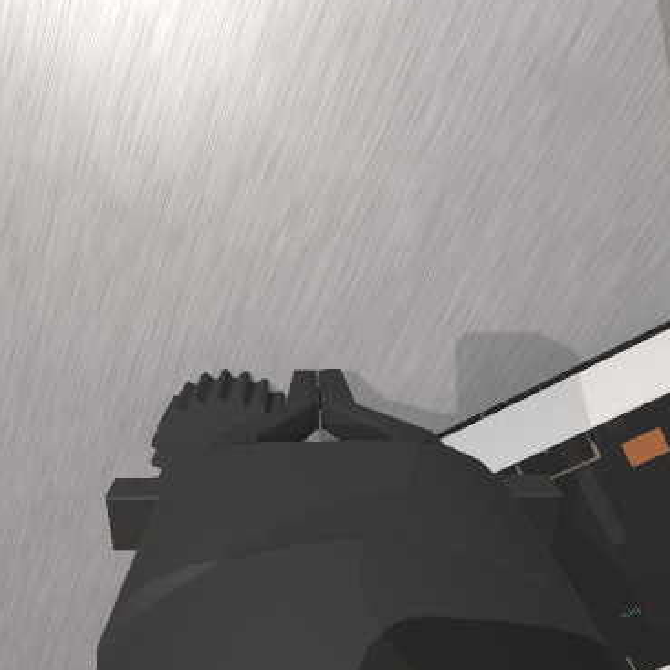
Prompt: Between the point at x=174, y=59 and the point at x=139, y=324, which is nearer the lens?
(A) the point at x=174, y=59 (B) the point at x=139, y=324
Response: A

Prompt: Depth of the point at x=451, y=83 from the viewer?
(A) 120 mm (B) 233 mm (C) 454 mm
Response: A

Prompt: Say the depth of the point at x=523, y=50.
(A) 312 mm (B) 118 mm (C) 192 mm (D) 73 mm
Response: B

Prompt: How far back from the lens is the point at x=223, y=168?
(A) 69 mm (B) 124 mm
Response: B

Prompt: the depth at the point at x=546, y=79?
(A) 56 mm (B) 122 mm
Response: B

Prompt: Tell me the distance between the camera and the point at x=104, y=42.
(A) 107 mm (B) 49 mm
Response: A

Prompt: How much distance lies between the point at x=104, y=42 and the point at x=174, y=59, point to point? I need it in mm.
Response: 20 mm.

